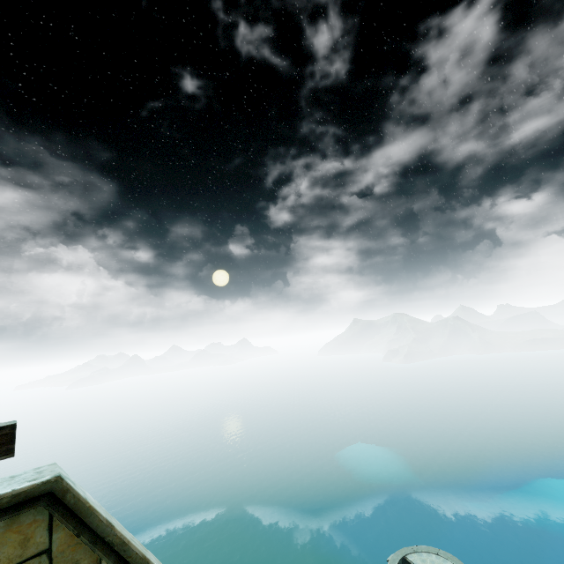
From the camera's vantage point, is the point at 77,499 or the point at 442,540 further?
the point at 442,540

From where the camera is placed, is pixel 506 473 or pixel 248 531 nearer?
pixel 248 531

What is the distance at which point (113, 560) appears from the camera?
425 cm

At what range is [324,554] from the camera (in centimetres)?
6019

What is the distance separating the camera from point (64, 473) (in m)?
4.43

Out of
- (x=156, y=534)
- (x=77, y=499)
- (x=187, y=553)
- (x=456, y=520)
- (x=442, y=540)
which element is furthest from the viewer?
(x=156, y=534)

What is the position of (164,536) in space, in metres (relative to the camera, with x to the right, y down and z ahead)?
(-29.28, 63.28, 70.19)

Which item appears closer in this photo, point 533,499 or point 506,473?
point 533,499

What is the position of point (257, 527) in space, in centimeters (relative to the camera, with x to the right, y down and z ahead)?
(-603, 6103, 7012)

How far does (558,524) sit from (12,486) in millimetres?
85233

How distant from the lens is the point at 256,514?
77.9m

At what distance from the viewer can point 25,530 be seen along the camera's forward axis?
12.3 feet

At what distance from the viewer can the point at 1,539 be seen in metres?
3.61

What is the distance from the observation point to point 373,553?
57.5m

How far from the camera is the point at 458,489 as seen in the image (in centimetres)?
7188

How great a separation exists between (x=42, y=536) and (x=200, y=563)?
82.9 meters

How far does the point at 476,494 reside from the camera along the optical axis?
67.1 meters

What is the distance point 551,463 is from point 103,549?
111227 millimetres

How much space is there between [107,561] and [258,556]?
78.4 metres

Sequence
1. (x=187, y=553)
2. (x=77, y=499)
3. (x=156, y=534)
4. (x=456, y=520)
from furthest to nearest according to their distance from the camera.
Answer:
(x=156, y=534), (x=187, y=553), (x=456, y=520), (x=77, y=499)

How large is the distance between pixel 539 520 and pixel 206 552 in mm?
69430

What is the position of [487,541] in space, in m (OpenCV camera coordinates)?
(39.72, 50.10, 54.44)

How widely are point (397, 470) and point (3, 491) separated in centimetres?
9580
